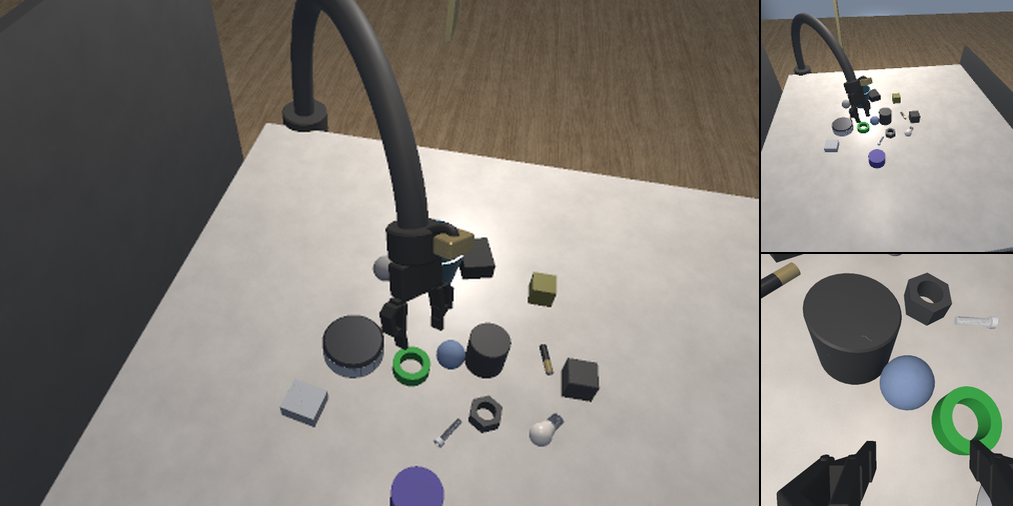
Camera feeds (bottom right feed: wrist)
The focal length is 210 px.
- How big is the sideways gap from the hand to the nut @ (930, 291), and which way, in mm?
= right by 10
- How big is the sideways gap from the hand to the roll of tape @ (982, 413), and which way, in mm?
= right by 50
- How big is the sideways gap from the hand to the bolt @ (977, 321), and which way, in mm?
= right by 57
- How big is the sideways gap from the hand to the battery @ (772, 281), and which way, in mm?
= left by 116
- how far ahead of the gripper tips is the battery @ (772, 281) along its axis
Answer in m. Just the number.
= 0.033
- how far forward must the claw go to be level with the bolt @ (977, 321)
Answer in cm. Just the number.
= 7.0
